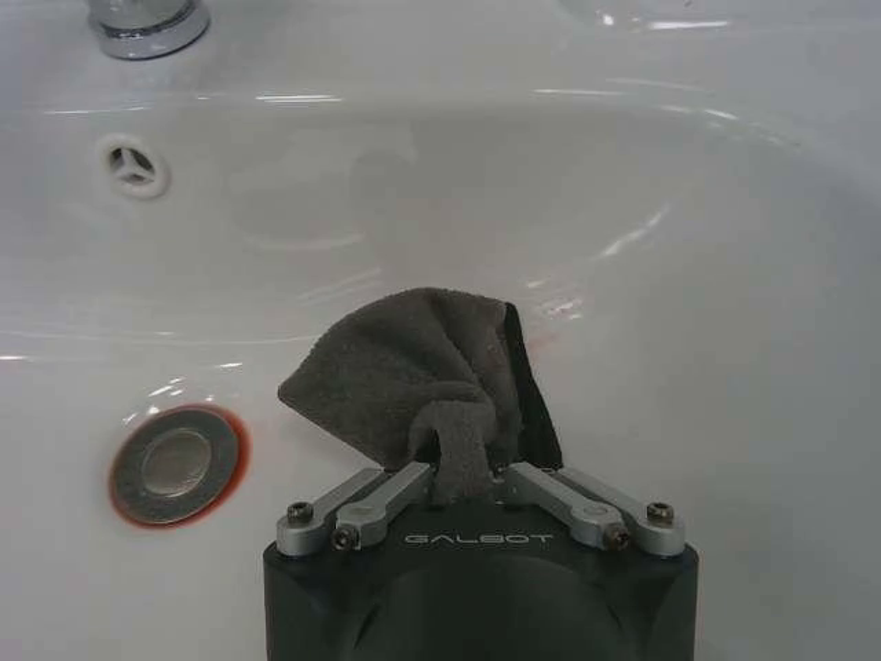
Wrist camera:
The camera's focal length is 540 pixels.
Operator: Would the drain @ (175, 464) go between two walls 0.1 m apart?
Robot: Yep.
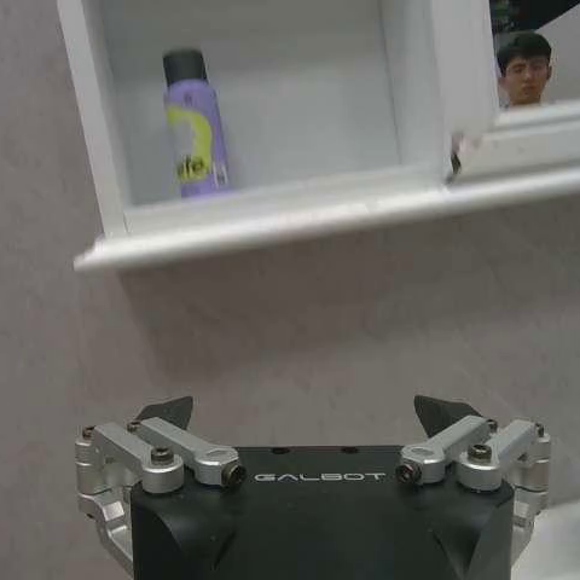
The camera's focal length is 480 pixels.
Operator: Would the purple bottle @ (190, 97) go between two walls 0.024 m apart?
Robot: Nope.
